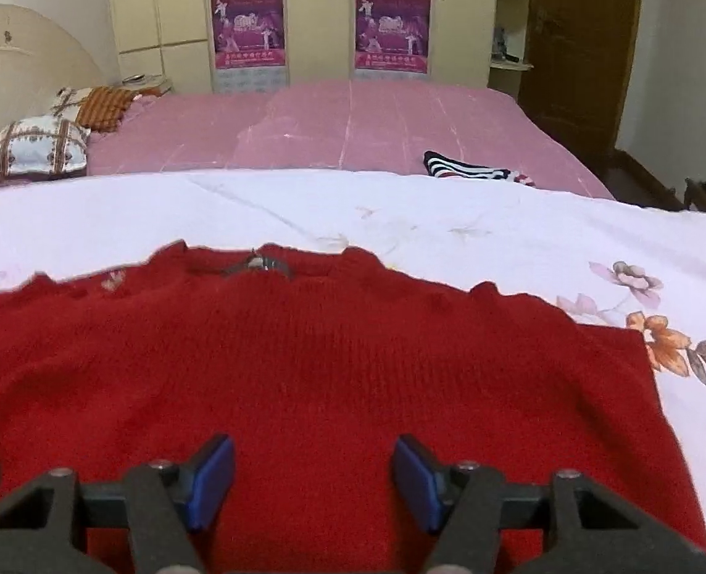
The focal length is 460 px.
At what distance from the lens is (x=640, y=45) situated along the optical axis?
2.39 meters

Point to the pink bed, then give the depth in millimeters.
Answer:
[360, 123], 1235 millimeters

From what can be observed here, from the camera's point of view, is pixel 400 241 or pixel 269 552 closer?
pixel 269 552

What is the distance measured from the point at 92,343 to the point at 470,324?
181mm

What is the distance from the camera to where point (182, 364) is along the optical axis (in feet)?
0.60

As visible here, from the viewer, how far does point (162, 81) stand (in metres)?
2.18

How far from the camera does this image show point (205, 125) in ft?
4.81

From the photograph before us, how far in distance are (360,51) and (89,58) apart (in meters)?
1.38

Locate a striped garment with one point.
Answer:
[477, 171]

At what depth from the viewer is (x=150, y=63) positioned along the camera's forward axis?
2168 millimetres

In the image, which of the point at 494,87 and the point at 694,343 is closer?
the point at 694,343

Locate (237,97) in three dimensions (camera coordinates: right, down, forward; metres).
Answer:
(-0.464, -0.803, 1.774)

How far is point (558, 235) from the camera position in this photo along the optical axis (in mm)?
336

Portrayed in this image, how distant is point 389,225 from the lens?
328 mm

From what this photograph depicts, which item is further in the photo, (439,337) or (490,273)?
(490,273)

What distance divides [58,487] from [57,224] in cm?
34.3

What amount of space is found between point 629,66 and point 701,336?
3232mm

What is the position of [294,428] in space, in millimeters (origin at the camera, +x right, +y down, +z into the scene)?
(-22, 52, 164)

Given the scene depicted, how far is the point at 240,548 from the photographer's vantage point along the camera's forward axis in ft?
0.40

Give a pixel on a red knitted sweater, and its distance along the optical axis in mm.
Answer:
(279,376), 182 mm
